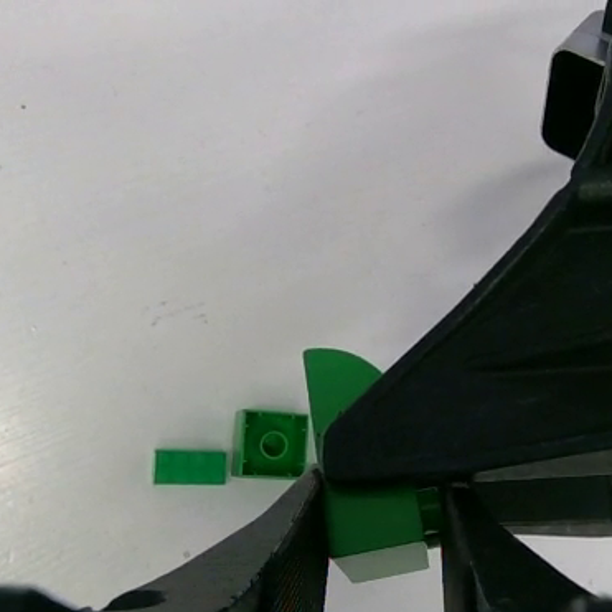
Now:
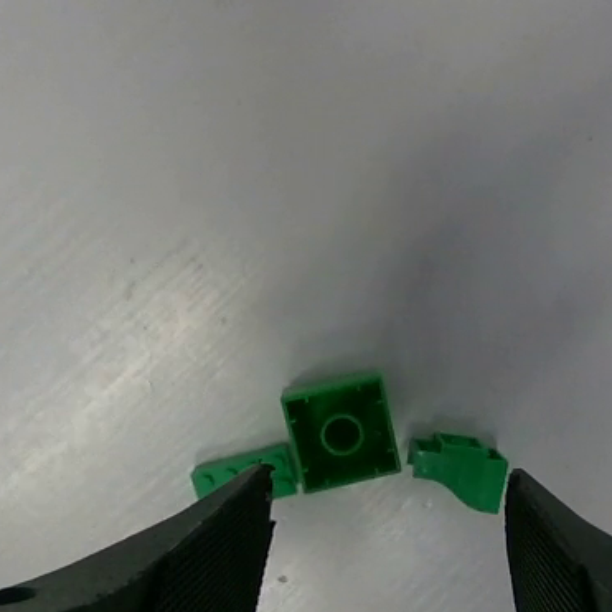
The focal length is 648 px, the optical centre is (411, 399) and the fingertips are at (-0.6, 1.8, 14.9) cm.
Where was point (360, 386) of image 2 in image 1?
[293, 415]
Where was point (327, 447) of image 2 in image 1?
[263, 449]
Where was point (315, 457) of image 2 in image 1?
[253, 455]
